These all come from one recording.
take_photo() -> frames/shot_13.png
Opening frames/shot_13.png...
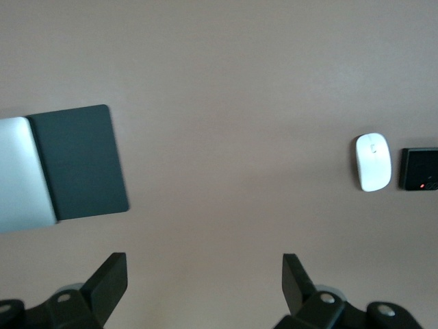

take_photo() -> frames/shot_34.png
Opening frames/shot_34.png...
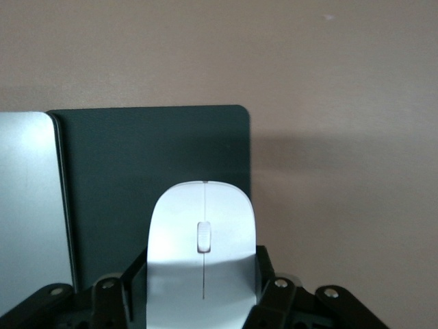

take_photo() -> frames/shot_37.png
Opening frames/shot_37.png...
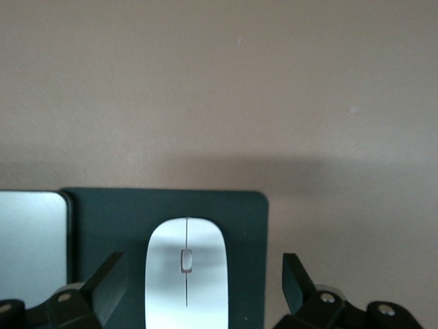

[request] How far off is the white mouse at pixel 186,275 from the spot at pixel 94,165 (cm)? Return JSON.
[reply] {"answer_cm": 10.5}
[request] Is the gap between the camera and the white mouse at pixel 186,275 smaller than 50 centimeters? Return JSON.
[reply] {"answer": true}
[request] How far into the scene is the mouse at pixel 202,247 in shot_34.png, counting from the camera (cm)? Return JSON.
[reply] {"answer_cm": 13.5}
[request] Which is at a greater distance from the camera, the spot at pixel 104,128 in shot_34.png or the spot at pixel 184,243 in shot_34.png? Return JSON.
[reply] {"answer": "spot at pixel 104,128 in shot_34.png"}
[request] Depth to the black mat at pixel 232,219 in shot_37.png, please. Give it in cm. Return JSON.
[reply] {"answer_cm": 20.3}
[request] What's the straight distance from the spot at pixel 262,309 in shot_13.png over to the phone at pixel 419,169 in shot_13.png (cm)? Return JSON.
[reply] {"answer_cm": 42.6}
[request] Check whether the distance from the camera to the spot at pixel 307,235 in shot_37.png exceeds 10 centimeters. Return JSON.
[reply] {"answer": true}
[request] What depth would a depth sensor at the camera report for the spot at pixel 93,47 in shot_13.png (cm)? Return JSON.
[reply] {"answer_cm": 46.2}
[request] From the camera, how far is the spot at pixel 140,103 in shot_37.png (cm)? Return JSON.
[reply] {"answer_cm": 19.6}
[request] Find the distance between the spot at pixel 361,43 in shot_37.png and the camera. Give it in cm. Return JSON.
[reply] {"answer_cm": 20.7}
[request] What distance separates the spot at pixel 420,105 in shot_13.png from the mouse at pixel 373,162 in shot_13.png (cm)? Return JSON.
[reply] {"answer_cm": 14.5}
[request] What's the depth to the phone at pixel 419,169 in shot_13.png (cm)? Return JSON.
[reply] {"answer_cm": 50.8}
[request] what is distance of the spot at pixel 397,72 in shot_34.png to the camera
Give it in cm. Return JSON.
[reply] {"answer_cm": 22.1}
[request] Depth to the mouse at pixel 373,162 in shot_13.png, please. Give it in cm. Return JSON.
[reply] {"answer_cm": 48.4}
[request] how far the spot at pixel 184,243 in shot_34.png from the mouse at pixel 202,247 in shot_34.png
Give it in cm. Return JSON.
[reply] {"answer_cm": 1.0}
